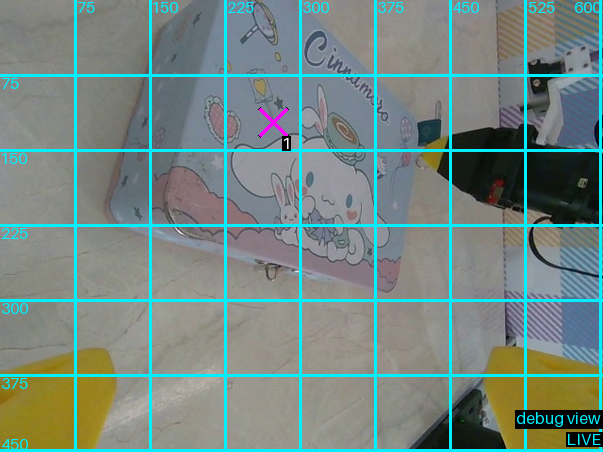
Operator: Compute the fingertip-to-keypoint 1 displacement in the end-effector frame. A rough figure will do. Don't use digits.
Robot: Left by eleven millimetres / up by forty millimetres / forward by one hundred eight millimetres
